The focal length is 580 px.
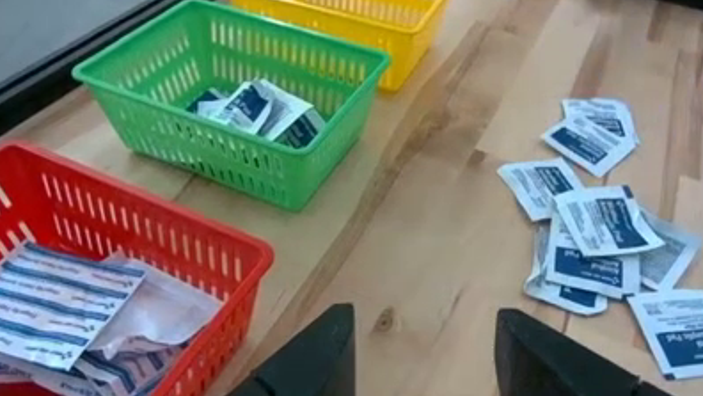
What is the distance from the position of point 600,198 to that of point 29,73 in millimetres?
378

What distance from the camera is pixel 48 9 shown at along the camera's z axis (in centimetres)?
234.5

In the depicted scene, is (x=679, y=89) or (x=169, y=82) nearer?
(x=169, y=82)

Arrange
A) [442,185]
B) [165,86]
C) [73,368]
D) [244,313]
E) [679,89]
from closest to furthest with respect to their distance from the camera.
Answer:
[73,368]
[244,313]
[442,185]
[165,86]
[679,89]

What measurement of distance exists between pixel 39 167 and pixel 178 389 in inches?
5.45

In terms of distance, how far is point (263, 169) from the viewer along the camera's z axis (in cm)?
31.5

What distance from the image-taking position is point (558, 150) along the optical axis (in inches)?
15.15

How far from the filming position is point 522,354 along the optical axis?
8.8cm

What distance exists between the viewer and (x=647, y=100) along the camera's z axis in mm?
438

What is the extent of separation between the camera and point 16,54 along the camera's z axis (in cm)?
210.0

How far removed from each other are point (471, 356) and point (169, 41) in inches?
10.91

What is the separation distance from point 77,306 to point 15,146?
0.089 m

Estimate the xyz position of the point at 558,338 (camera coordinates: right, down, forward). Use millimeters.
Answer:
(33, 22, 88)

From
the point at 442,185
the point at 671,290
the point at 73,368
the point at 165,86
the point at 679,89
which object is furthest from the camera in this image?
the point at 679,89

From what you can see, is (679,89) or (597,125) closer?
(597,125)

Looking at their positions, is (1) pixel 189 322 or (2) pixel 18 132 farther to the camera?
(2) pixel 18 132

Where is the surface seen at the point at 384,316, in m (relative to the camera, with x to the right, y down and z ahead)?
(0.017, 0.060, 0.286)

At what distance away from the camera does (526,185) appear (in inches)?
14.02

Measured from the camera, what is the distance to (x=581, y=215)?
0.331 meters

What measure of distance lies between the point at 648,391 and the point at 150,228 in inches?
9.37

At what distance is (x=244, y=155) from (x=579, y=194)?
0.199 m

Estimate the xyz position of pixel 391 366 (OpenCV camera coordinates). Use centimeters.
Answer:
(1.9, 7.9, 26.5)

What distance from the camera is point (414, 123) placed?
0.403 metres
